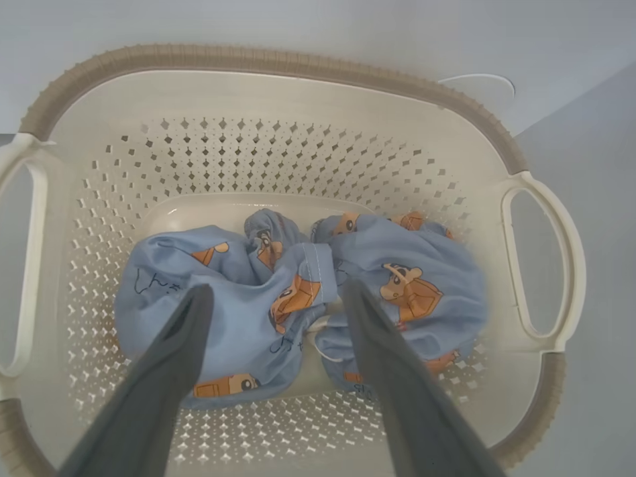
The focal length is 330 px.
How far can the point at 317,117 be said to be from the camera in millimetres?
218

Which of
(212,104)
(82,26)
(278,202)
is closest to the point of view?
(82,26)

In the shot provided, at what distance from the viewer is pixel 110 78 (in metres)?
0.153

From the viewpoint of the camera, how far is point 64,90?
5.48 inches

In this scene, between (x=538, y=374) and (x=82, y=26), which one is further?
(x=538, y=374)

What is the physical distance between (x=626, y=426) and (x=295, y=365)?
14.22 inches

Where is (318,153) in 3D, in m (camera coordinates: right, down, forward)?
(0.000, -0.063, 0.249)

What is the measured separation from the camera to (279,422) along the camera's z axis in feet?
0.737

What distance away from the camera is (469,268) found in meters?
0.233

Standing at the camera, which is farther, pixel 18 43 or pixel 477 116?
pixel 477 116

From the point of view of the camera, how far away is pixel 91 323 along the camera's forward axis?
173 mm

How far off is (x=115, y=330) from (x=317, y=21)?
21.1cm

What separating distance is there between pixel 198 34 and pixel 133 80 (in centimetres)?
4.0

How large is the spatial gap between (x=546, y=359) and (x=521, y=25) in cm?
18.9

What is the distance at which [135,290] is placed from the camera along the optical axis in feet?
0.659

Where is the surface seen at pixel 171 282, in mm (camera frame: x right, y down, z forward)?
(-90, 27, 197)

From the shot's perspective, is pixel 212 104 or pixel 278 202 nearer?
pixel 212 104

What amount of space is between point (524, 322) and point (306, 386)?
158 millimetres

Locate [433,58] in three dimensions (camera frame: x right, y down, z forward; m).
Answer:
(0.069, -0.108, 0.203)

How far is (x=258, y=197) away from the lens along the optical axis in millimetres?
287

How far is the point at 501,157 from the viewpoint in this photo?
0.726 feet

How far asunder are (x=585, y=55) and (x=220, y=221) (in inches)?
11.31

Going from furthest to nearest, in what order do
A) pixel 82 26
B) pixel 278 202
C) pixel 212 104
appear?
pixel 278 202 > pixel 212 104 > pixel 82 26
